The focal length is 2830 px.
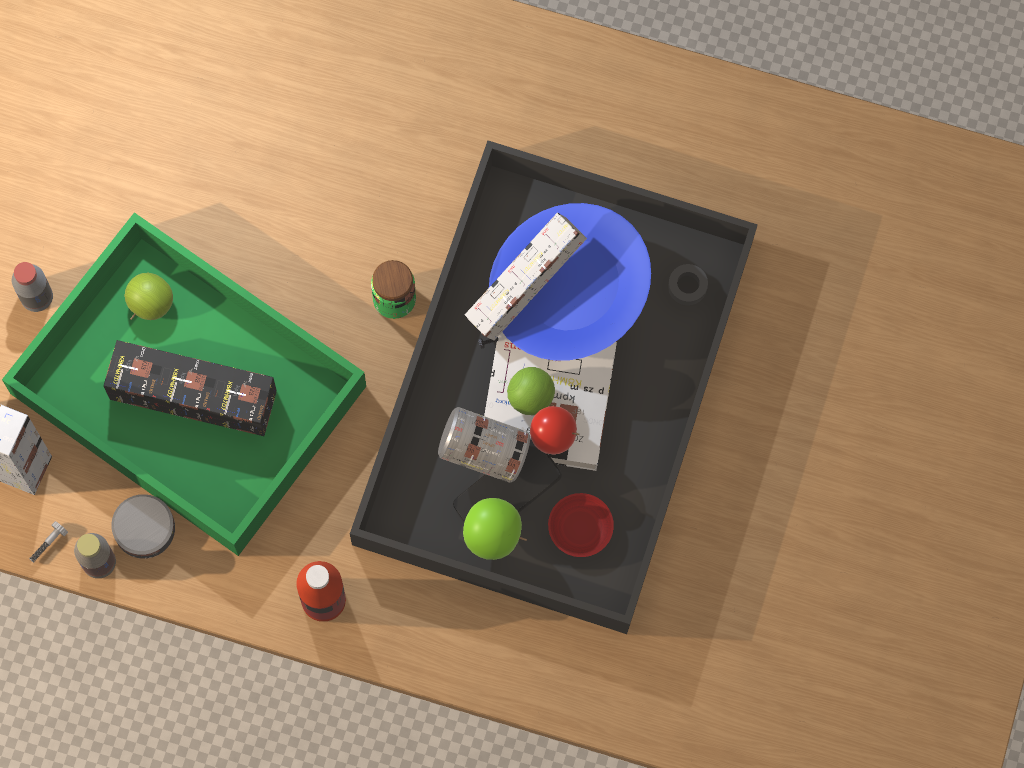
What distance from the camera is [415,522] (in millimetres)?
3924

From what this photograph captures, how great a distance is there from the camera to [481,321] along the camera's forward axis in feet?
12.875

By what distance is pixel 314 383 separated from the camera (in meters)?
3.976

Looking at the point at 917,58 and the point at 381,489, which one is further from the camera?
the point at 917,58

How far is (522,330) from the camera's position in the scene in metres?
3.947

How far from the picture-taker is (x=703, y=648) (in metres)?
3.885

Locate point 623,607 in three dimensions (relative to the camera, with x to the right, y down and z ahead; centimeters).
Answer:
(15.4, 30.8, 389.6)

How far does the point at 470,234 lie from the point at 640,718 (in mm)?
733

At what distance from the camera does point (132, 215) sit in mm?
3963

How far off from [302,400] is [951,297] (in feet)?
3.063

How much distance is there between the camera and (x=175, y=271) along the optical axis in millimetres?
4018

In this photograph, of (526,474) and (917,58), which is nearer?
(526,474)

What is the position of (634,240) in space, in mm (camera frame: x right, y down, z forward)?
(171, -200, 3938)

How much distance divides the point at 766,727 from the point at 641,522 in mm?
331

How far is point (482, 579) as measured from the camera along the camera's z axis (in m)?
3.850

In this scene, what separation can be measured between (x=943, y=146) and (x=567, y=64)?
557 mm

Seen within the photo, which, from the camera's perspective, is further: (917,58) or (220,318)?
(917,58)
